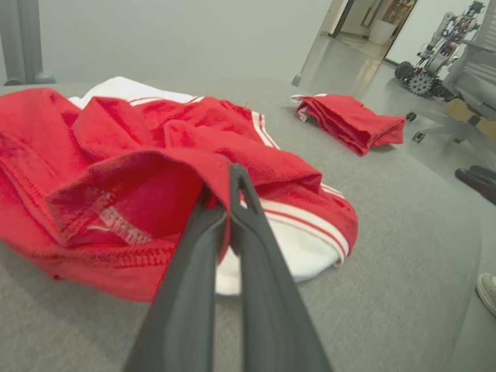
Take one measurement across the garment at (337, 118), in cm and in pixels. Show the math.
Actual size: about 16.3 cm
Endpoints: (298, 103), (399, 143)
Apparent size = sqrt((399 - 298)^2 + (143 - 103)^2) = 109 px
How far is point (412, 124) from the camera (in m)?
1.835
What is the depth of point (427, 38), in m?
2.856
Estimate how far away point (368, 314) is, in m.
0.200
